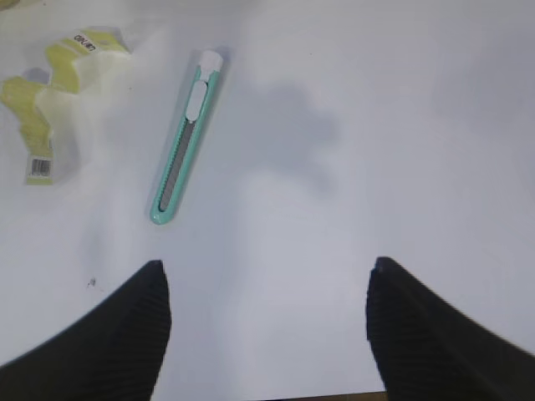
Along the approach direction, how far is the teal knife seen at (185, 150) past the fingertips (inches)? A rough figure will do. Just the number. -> 7
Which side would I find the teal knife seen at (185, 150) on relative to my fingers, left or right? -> left
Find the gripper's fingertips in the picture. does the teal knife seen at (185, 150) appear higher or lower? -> higher
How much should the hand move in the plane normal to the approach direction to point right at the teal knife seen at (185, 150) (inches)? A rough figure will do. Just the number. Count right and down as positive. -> [-2, 1]
